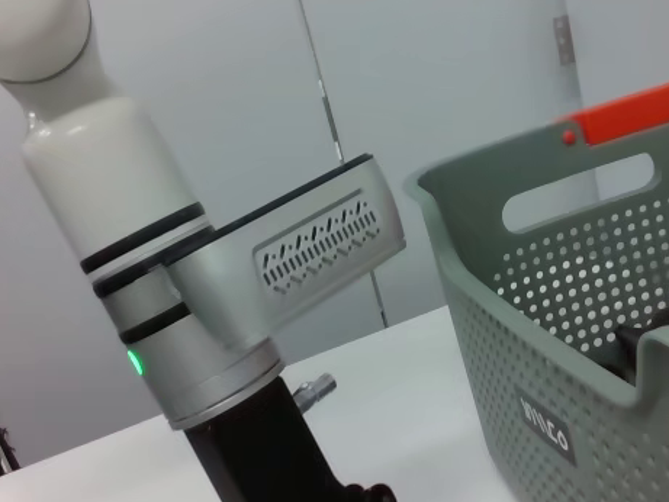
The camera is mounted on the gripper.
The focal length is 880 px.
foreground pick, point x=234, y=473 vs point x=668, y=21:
Point x=234, y=473.
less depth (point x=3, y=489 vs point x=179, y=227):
Point x=179, y=227.
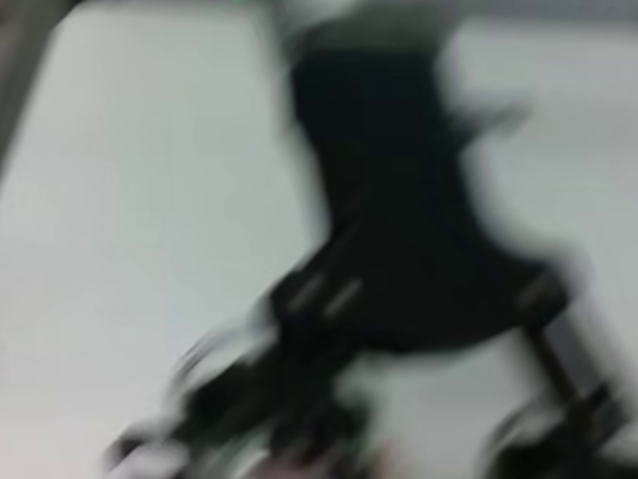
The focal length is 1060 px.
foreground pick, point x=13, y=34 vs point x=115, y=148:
Point x=115, y=148.
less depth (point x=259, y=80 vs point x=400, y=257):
Point x=400, y=257.
